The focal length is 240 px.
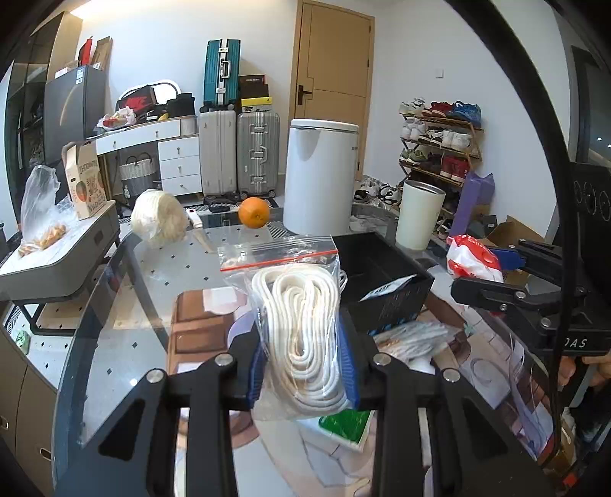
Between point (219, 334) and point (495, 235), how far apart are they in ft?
4.755

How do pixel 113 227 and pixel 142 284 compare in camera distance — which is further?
pixel 113 227

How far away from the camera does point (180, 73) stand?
1.429 metres

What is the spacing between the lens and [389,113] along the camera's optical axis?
1.997m

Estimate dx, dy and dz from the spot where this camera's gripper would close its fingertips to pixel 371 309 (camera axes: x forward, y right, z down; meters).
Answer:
(0.076, 0.062, 0.017)

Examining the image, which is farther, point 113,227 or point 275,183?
point 275,183

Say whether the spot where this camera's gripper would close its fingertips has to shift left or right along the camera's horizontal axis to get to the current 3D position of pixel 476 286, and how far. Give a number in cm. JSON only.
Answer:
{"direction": "right", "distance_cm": 10.8}

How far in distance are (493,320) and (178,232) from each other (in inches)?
22.37

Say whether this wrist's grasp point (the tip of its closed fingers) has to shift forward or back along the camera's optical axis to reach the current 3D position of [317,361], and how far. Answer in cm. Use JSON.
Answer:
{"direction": "back", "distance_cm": 3.1}

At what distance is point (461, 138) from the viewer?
1.131 metres

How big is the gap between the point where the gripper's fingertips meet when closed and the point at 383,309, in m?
0.116

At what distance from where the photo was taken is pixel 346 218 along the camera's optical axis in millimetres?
476

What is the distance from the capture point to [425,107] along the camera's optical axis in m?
1.410

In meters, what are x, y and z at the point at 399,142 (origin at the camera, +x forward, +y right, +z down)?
(1.971, 0.928, -1.092)

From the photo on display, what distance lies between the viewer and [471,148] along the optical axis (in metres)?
1.155

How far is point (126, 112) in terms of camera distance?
1.235 meters

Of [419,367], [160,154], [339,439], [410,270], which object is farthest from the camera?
[160,154]

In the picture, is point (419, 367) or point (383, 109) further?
point (383, 109)

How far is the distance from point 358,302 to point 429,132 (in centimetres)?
173.7

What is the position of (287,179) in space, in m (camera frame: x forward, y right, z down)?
(0.444, -0.034, -0.145)

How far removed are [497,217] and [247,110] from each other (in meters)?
2.044

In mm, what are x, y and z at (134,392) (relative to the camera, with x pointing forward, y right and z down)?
(53, -57, 46)

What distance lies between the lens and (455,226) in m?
1.316

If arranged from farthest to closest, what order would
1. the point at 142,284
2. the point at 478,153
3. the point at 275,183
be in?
the point at 275,183, the point at 478,153, the point at 142,284

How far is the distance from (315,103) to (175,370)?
8.322ft

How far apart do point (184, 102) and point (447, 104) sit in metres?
1.979

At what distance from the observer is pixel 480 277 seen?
125 millimetres
